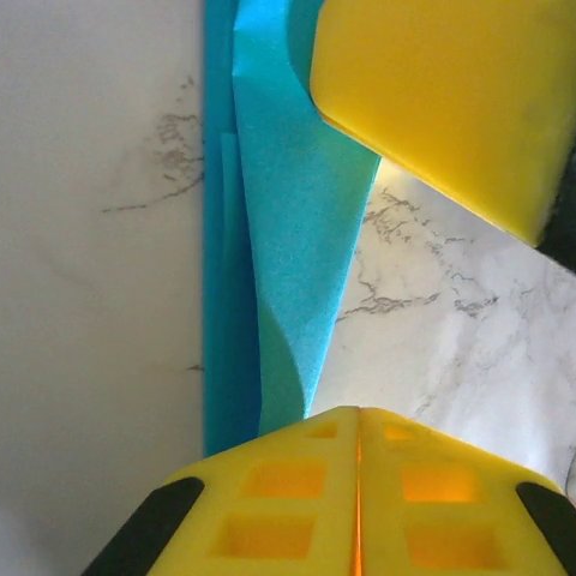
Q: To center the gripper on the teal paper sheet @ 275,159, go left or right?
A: left
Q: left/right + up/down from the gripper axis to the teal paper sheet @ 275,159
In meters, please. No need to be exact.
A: left: 0.01m / up: 0.05m
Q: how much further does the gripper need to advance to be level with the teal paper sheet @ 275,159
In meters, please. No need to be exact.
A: 0.01m
